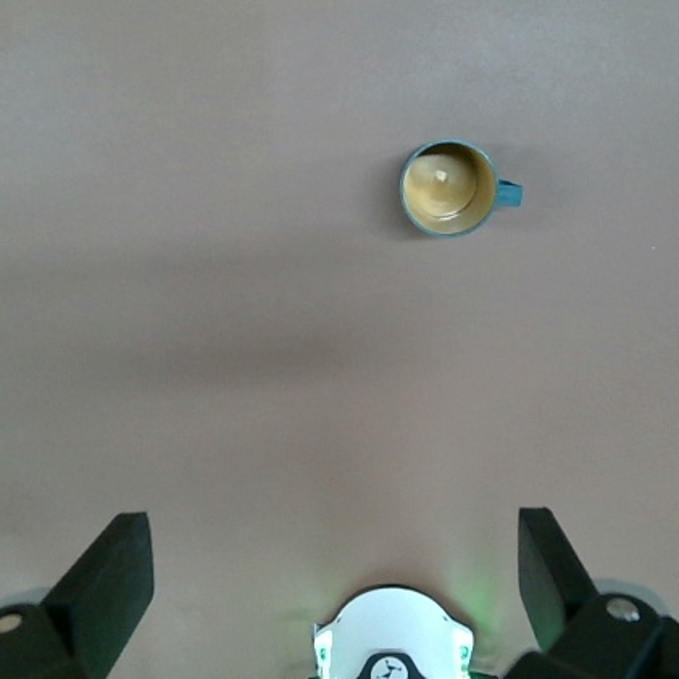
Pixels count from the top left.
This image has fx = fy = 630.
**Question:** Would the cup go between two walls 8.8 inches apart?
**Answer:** yes

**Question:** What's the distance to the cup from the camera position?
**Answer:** approximately 24.0 inches

